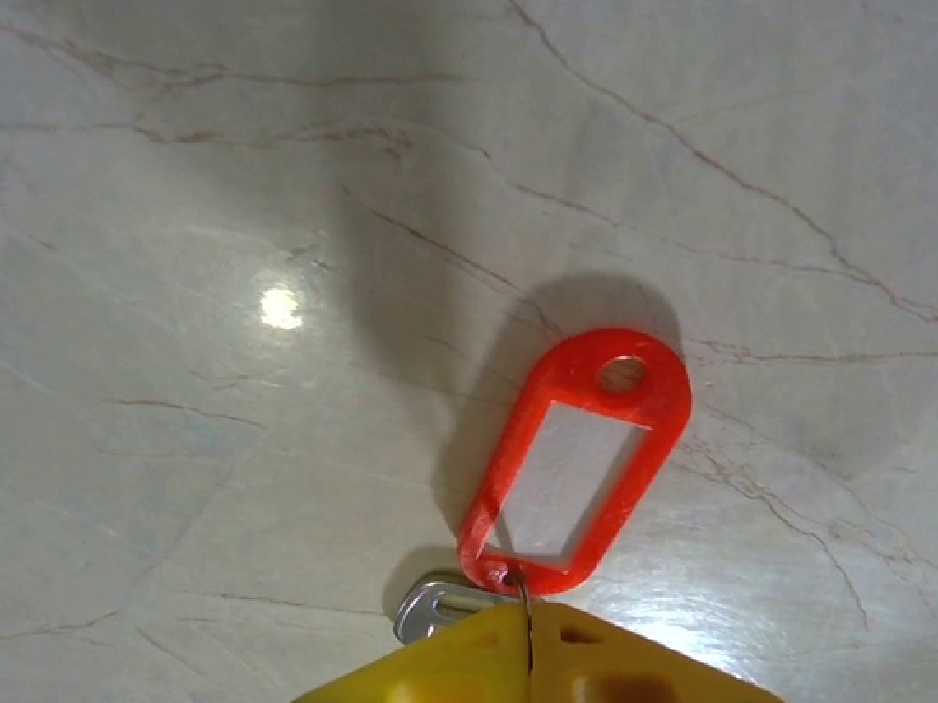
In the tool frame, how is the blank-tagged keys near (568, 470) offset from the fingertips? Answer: Right 5 millimeters, then up 23 millimeters, then forward 10 millimeters.
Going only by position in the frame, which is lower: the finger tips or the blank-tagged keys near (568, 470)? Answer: The finger tips.
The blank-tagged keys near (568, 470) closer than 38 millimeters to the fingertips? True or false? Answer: True.
